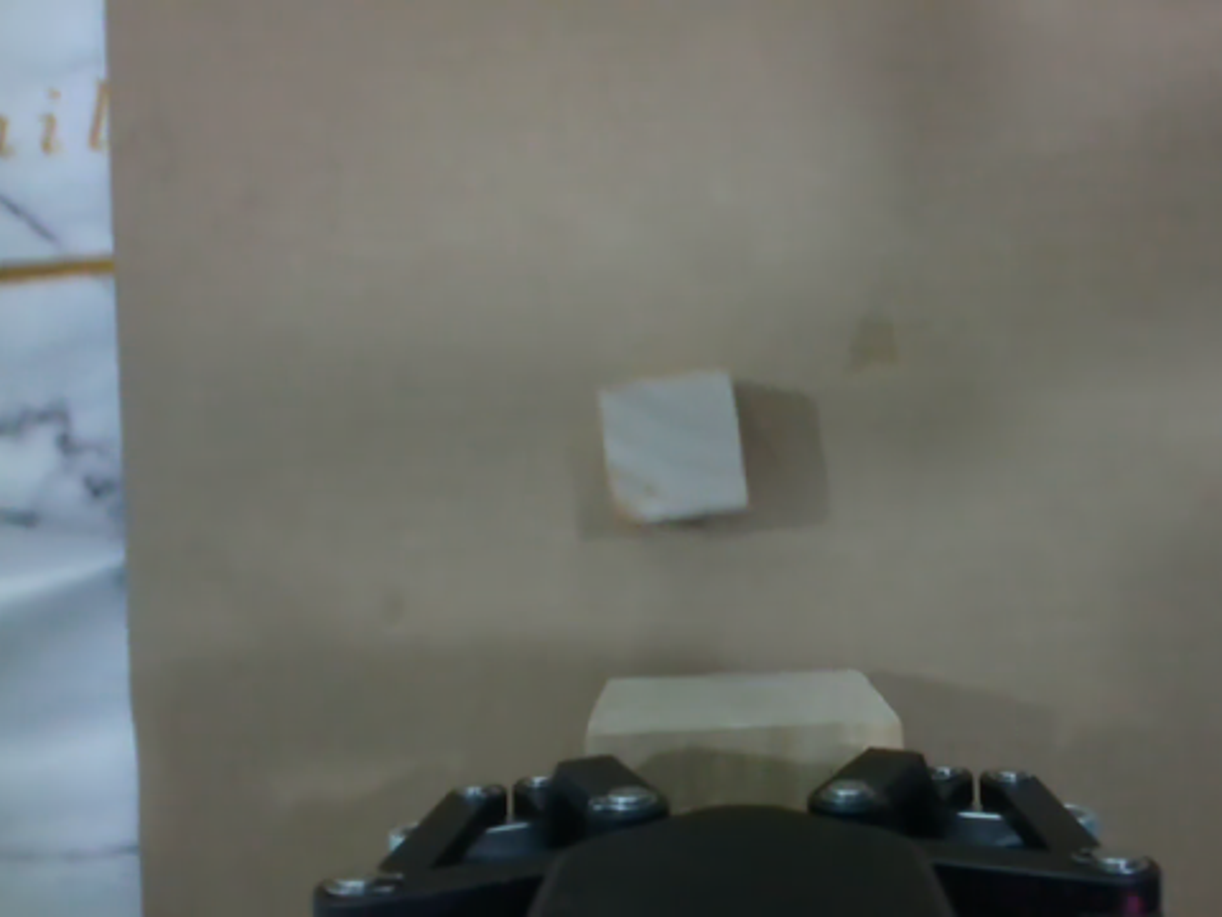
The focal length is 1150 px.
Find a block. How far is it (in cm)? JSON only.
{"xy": [675, 459], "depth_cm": 25.2}
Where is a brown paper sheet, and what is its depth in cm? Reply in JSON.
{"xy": [907, 205], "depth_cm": 28.6}
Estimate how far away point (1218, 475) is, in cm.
28.6
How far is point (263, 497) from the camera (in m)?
0.282
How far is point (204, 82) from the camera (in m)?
0.286
